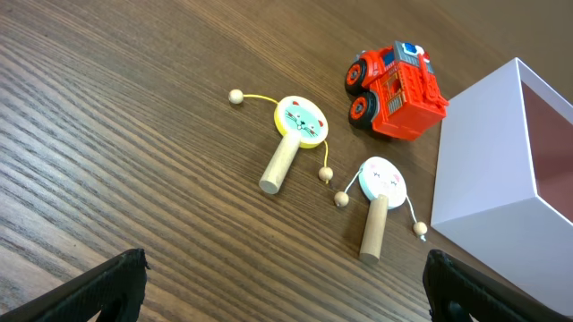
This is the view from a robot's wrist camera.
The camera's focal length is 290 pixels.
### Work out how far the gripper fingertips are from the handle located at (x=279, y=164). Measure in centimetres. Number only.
12.2

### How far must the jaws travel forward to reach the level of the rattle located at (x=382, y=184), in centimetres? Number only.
15.4

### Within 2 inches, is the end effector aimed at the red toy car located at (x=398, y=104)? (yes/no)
no

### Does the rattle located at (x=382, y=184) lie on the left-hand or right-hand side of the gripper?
right

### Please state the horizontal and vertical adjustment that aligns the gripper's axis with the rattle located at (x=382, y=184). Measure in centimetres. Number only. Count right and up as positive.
(8.6, -6.1)

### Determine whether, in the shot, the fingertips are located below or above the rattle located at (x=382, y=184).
below

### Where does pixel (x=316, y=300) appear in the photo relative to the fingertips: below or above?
below

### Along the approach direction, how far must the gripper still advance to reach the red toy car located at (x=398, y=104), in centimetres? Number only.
16.8

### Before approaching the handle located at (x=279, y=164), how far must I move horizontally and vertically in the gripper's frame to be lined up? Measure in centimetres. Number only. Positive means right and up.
(-0.5, -2.3)

